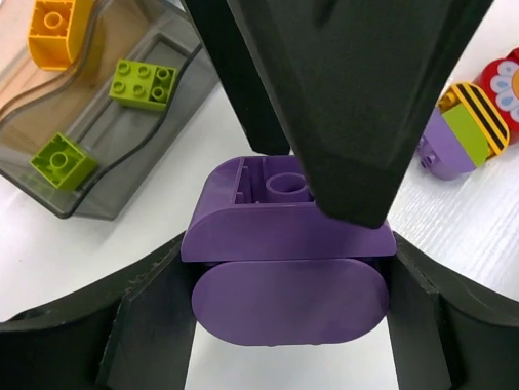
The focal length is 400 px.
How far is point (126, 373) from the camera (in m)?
0.084
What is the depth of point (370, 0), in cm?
6.0
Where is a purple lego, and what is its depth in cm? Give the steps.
Location: (442, 153)
Edges: (421, 161), (456, 138)
Size in the image = √((456 - 421)² + (161 - 138)²) = 42 px
True size ≈ 3.1 cm
Distance from the camera = focal length · true size / size in the image = 400 · 3.1 / 42 = 29.5 cm
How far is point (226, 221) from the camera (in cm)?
11.0
